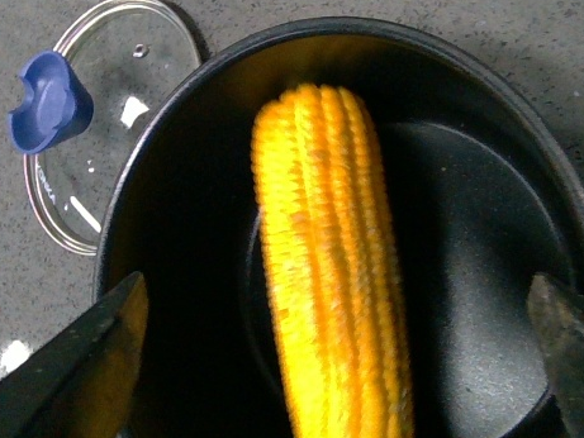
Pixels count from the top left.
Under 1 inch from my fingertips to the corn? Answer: No.
